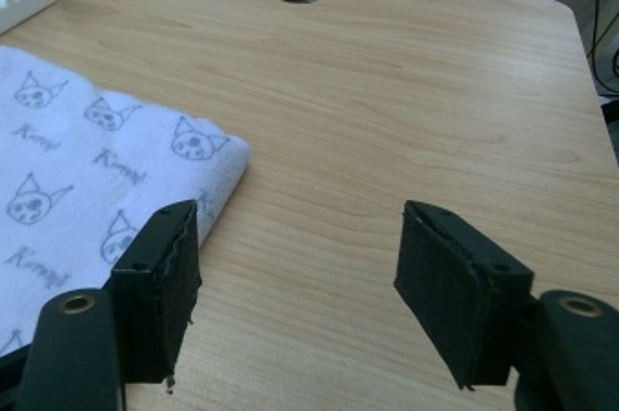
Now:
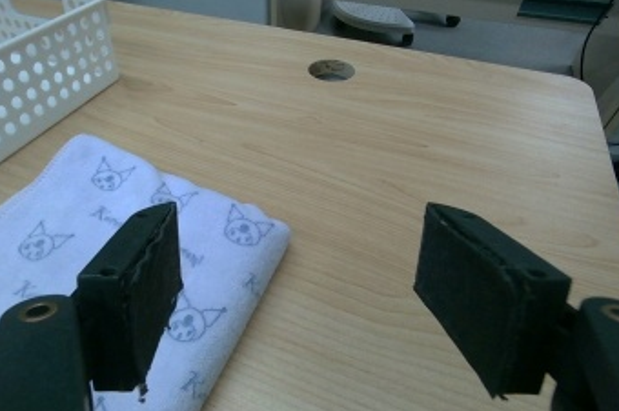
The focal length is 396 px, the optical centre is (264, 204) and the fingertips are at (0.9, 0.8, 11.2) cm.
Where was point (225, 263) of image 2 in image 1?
[171, 179]
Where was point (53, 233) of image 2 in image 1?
out of view
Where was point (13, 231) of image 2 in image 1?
out of view
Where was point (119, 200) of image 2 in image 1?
[48, 117]
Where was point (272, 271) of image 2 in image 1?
[228, 192]
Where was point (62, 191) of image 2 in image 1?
out of view
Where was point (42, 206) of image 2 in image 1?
out of view
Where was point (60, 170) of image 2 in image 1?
out of view
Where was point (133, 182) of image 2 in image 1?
[65, 98]
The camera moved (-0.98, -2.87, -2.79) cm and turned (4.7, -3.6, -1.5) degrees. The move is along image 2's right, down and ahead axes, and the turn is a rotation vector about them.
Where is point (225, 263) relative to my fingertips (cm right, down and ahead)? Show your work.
Same point in image 1: (171, 179)
Lens distortion: small
Without the rotation = (171, 179) rotated by (-4.7, 3.6, 1.5) degrees = (197, 210)
Parallax in y = 210 − 263 = -53 px
Pixels from centre = 210 − 204 = 6 px
Depth = (focal length × move down − pixels from centre × move ahead) ÷ parallax = (396 × (-2.87) − 6 × (-2.79)) ÷ (-53) = (-1136.52 − (-16.74)) ÷ (-53) = -1119.78 ÷ (-53) = 21.1 cm
Right of the camera = (x − centre x) × depth ÷ focal length = (225 − 264) × 21.1 ÷ 396 = -2.1 cm
Down from the camera = (y − centre y) × depth ÷ focal length = (263 − 204) × 21.1 ÷ 396 = 3.1 cm
From the fingertips = (right, down, depth) − fingertips = (-2.1, 3.1, 21.1) − (0.9, 0.8, 11.2) = (-3.0, 2.3, 9.9) cm
Between the fingers? no
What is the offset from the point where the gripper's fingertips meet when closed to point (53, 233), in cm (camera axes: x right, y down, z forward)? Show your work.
Same point in image 1: out of view, so can't triangulate
Depth by eye ≈ 22.9 cm
Right of the camera = (x − centre x) × depth ÷ focal length = (53 − 264) × 22.9 ÷ 396 = -12.2 cm
Down from the camera = (y − centre y) × depth ÷ focal length = (233 − 204) × 22.9 ÷ 396 = 1.7 cm
From the fingertips = (right, down, depth) − fingertips = (-12.2, 1.7, 22.9) − (0.9, 0.8, 11.2) = (-13.1, 0.9, 11.7) cm
Between the fingers? no
